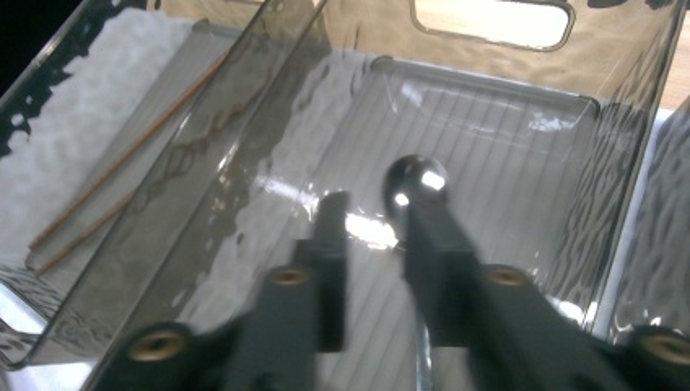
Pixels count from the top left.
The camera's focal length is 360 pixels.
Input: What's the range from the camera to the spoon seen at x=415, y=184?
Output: approx. 7.9 inches
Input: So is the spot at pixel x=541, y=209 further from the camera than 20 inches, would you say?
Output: no
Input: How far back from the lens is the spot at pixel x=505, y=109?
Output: approx. 8.7 inches
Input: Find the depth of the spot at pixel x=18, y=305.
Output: approx. 9.3 inches
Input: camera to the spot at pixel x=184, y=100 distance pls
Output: approx. 11.5 inches
